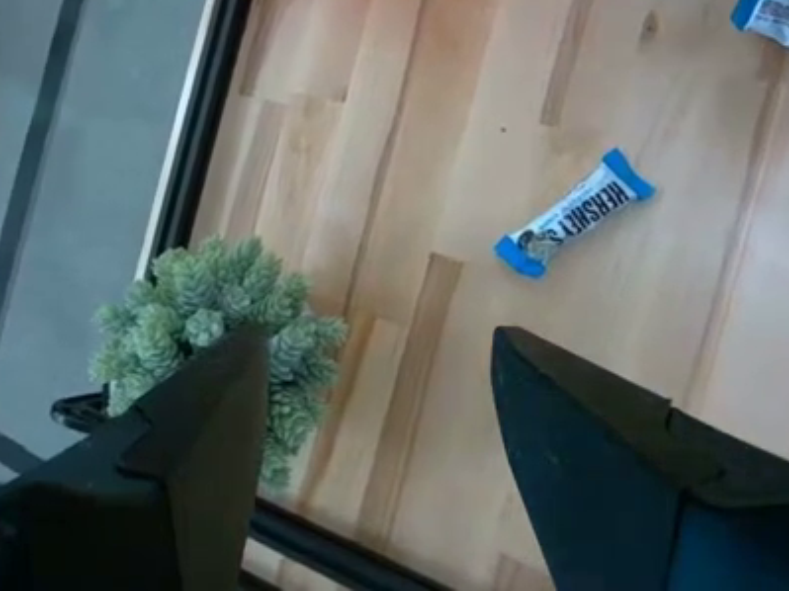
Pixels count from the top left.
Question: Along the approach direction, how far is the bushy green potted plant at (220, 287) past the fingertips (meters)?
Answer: 0.239

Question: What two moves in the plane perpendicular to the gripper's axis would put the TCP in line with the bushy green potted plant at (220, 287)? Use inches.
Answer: left: 2.8, down: 3.7

